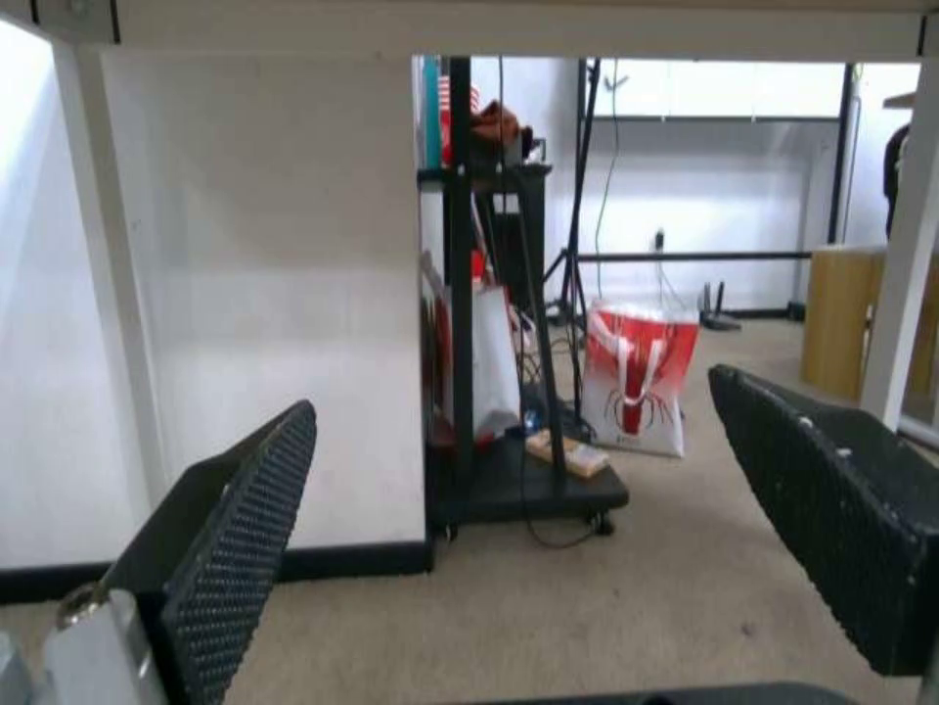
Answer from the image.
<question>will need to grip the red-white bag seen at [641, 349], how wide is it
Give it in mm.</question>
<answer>258 mm</answer>
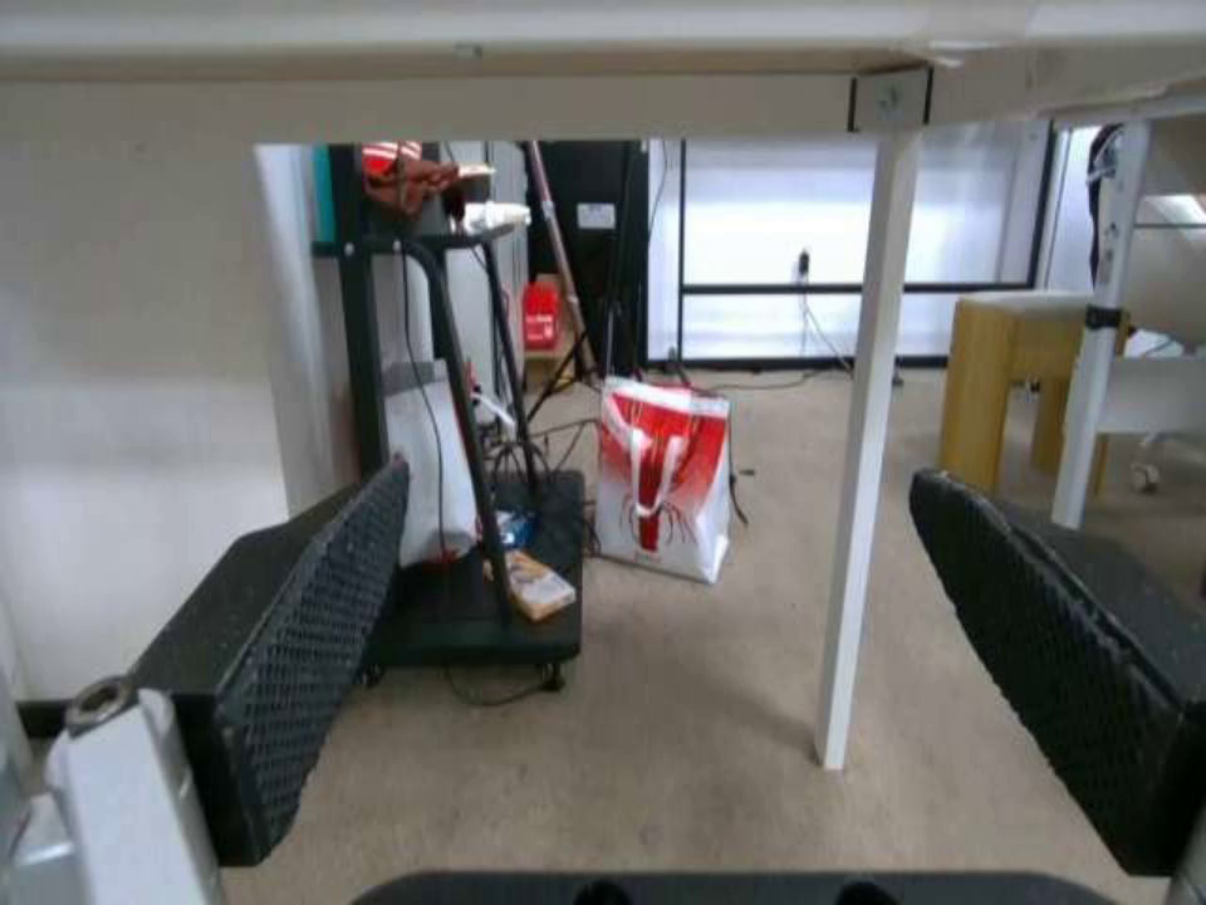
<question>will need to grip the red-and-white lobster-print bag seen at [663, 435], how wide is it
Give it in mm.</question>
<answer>286 mm</answer>
